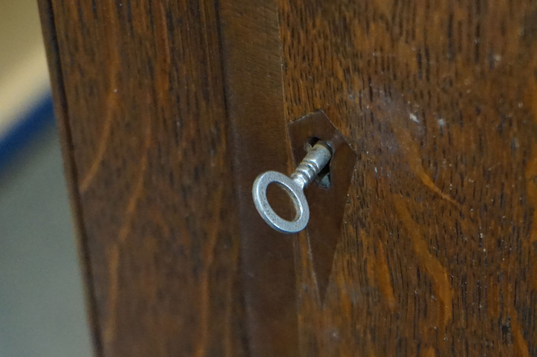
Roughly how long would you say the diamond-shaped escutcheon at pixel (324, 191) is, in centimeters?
5.5 cm
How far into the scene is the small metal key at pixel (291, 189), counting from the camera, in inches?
6.8 in
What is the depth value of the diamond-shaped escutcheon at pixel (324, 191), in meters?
0.189 m
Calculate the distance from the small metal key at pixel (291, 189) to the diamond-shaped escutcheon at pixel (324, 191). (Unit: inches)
0.8 in
